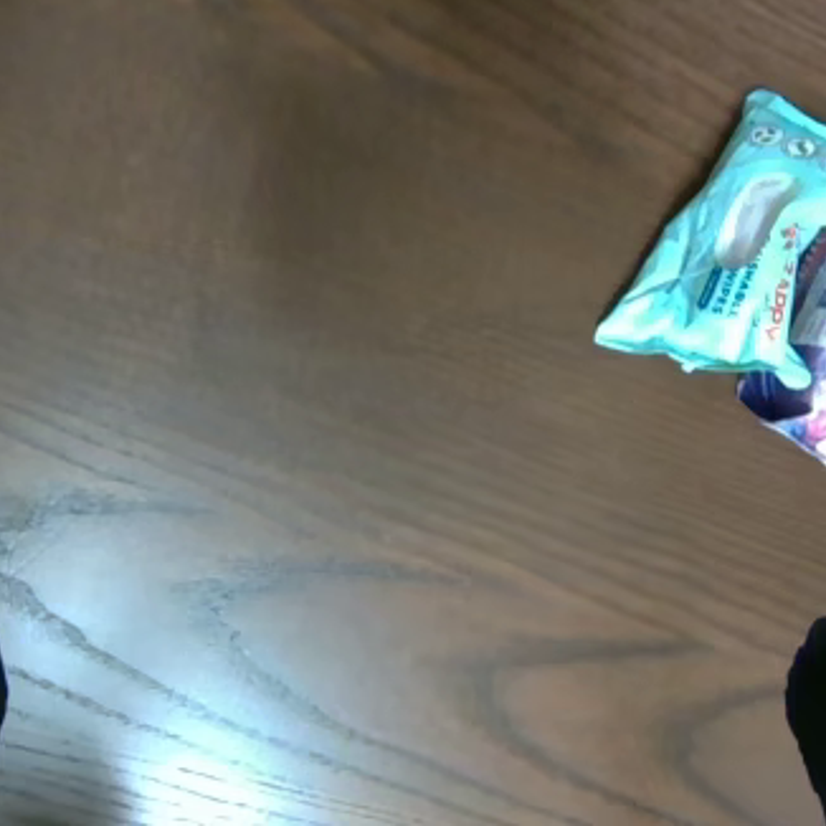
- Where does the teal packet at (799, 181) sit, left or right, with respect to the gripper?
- The teal packet at (799, 181)? right.
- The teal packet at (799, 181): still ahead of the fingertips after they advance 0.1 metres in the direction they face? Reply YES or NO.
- YES
